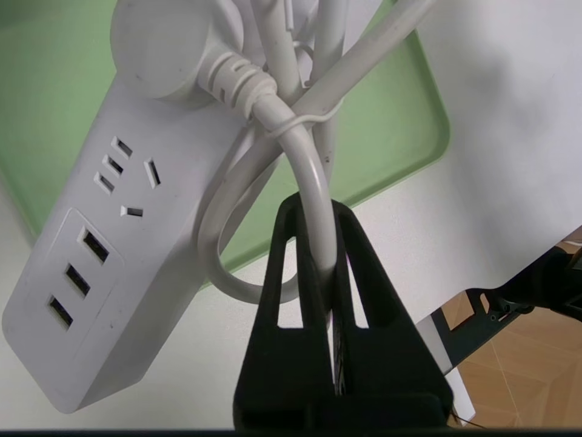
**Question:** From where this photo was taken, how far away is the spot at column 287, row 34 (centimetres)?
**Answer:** About 12.6 centimetres.

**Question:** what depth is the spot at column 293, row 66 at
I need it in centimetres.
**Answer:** About 13.0 centimetres.

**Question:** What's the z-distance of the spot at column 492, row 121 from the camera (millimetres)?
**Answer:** About 446 millimetres.

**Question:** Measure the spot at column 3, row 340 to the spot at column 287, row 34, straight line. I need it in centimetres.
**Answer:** About 27.9 centimetres.

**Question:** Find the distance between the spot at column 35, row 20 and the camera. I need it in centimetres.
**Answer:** About 27.2 centimetres.

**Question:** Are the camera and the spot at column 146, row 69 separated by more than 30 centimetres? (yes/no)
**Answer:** No.

